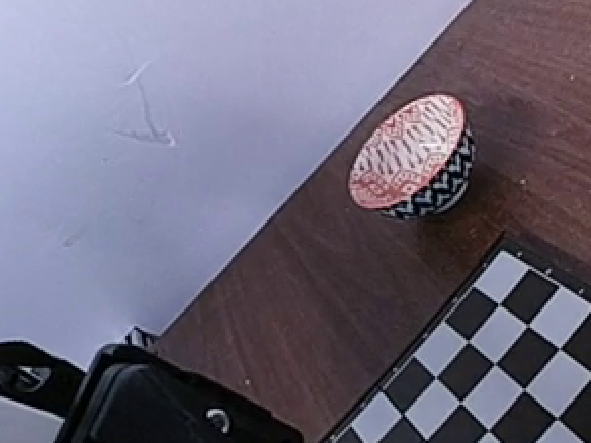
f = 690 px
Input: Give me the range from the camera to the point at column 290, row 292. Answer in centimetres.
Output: About 64.8 centimetres.
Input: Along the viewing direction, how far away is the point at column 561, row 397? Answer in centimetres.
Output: About 35.6 centimetres.
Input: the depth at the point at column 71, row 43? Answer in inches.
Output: About 27.3 inches.
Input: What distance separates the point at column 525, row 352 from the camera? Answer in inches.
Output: About 15.6 inches.
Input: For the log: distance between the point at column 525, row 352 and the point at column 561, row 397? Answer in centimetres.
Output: About 4.4 centimetres.
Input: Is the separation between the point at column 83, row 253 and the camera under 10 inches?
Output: No.
